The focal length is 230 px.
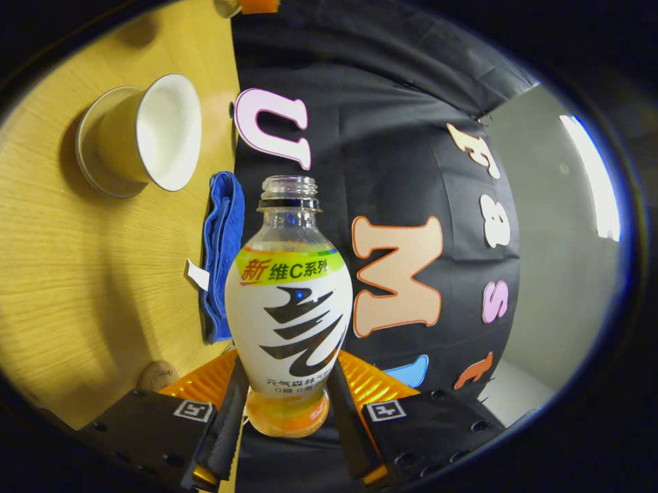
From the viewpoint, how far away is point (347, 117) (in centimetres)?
72.6

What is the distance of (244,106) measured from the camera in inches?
20.16

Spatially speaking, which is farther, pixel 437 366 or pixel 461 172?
pixel 461 172

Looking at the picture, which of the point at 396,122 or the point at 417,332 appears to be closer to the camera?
the point at 417,332

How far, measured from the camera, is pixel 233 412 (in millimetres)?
61

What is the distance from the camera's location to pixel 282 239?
92 millimetres

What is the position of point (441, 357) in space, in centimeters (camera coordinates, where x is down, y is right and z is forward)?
(46.7, 45.2, 66.5)

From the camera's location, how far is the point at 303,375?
8.9 centimetres

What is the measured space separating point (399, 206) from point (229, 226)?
53.5cm

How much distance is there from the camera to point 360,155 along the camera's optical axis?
2.389 ft

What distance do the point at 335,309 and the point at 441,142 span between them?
1052 millimetres

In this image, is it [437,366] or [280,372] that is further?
[437,366]

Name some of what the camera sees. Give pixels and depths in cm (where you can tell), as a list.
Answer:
- small round coaster [158,375]
- uncapped bottle [290,308]: 7.9 cm
- teacup [147,133]

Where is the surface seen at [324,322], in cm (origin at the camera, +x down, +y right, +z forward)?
(3.5, -0.1, 8.5)

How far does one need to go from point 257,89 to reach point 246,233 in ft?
1.88

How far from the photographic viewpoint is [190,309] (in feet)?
1.01

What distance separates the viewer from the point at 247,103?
1.701 feet

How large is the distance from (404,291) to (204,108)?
75.8 cm
